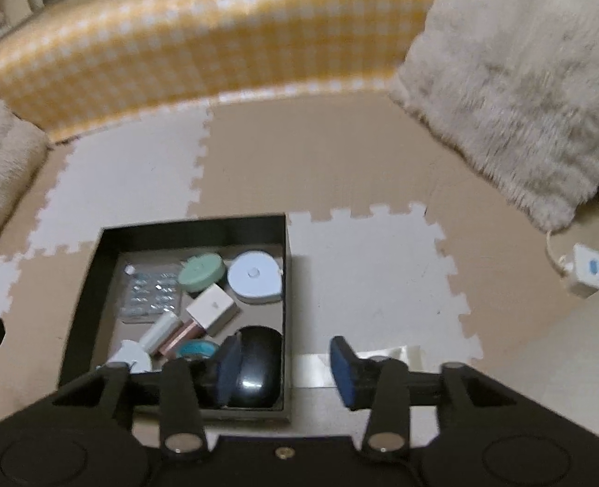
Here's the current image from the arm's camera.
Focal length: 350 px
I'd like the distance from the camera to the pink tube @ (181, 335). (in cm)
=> about 29.9cm
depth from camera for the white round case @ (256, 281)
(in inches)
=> about 13.0in
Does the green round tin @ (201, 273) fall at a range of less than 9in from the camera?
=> no
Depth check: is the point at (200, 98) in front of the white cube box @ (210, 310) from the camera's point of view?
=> no
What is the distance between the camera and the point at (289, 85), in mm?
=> about 563mm
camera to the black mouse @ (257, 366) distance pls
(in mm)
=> about 267mm
